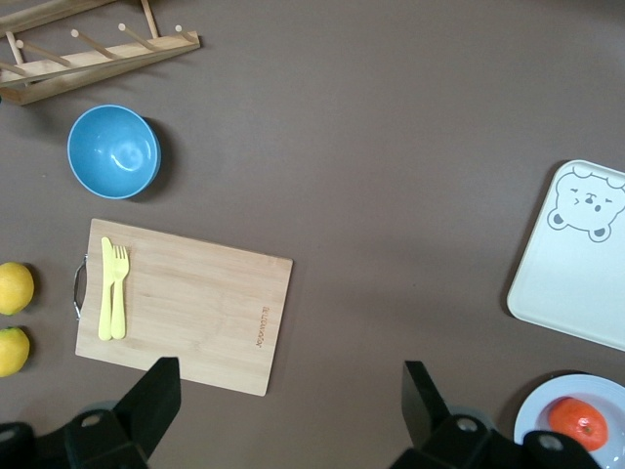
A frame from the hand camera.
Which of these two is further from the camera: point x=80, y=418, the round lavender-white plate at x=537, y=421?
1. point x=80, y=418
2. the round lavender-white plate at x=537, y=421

2

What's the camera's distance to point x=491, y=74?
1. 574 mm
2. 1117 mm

1

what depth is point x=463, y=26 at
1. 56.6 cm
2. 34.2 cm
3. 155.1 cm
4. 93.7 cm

1

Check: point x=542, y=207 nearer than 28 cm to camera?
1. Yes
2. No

2

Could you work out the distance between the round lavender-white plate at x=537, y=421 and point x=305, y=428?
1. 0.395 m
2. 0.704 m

1

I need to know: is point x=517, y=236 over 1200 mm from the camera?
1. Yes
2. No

2

